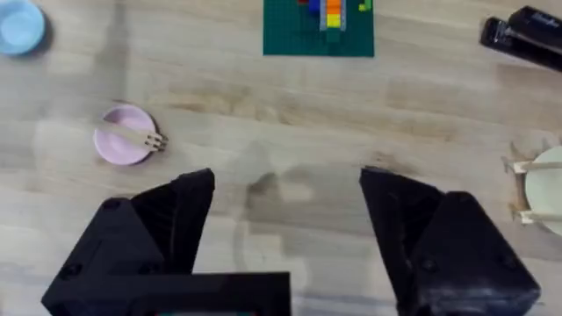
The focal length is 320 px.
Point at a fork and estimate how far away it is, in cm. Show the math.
Position in the image: (147, 140)
Opposite edges: (102, 120), (165, 147)
Span in the image = √((165 - 102)² + (147 - 120)²) = 69 px
True span ≈ 8.9 cm
Distance from the camera = focal length × true span / span in the image = 320 × 8.9 / 69 = 41.3 cm
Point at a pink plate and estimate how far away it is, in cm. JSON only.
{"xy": [124, 154], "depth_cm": 42.7}
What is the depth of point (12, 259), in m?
0.41
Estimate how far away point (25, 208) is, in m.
0.42
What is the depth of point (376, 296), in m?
0.43
